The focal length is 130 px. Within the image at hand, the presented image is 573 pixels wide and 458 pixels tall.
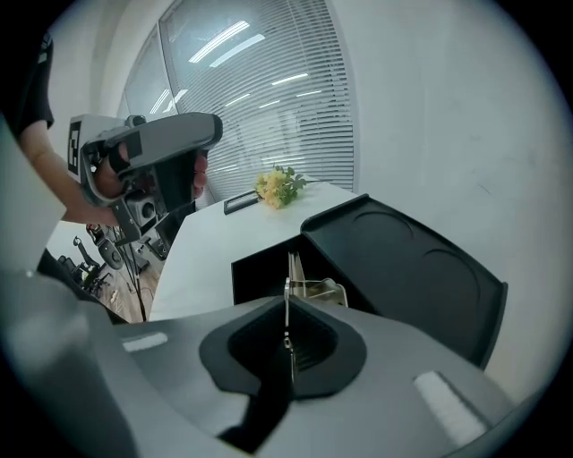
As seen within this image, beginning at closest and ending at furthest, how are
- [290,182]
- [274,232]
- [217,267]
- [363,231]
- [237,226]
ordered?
[363,231], [217,267], [274,232], [237,226], [290,182]

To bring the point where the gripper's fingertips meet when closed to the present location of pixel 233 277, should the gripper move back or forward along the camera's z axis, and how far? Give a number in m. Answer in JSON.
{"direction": "forward", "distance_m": 0.049}

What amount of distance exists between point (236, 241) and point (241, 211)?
0.162 meters

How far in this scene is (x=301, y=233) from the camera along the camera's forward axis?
190 mm

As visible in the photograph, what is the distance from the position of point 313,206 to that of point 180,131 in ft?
1.098

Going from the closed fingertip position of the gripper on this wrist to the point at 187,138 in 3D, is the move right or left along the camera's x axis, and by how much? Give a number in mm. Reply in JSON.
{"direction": "left", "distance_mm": 69}

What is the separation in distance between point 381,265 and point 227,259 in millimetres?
274

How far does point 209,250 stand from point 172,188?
0.741ft

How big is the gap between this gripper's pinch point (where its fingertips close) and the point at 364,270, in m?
0.088

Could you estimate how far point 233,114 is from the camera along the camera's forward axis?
0.604m

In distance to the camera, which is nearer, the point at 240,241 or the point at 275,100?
the point at 240,241

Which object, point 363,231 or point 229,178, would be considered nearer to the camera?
point 363,231

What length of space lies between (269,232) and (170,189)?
0.727ft

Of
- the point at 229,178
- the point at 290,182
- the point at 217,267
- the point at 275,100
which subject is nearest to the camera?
the point at 217,267

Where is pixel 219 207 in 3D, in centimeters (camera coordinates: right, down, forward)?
(-28.2, -8.3, 53.1)

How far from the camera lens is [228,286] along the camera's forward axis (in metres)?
0.220

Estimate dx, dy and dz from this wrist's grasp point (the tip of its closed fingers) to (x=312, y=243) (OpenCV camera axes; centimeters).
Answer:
(3.9, -3.1, 6.6)

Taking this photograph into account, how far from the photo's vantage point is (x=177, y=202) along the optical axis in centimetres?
13.9

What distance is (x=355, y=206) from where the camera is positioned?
20.4 centimetres

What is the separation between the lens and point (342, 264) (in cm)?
13.6

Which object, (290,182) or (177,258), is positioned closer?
(177,258)

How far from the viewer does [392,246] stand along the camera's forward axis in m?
0.135

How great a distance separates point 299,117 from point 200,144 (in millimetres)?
644

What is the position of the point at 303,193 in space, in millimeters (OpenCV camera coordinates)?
(54, -113, 452)

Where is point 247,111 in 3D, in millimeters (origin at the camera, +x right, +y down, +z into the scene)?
(-211, -617, 578)

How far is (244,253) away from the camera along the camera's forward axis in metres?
0.279

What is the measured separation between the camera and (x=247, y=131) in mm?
663
